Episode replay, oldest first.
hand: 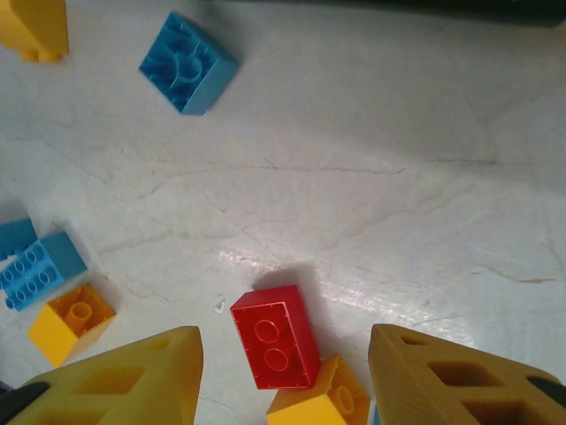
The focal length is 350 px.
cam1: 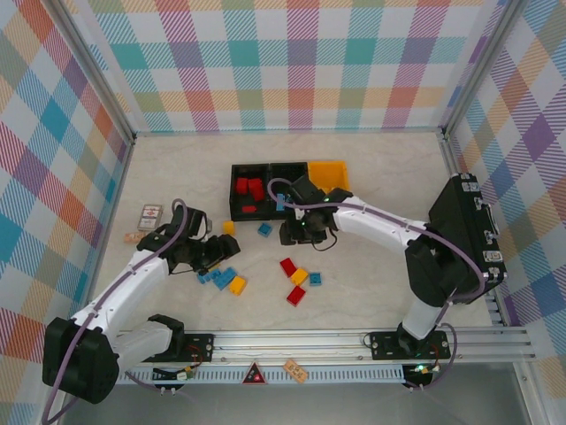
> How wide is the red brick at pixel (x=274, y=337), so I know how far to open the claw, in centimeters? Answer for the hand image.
3.6 centimeters
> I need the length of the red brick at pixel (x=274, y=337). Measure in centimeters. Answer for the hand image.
5.1 centimeters
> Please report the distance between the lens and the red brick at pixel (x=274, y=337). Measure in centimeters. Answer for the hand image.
17.4 centimeters
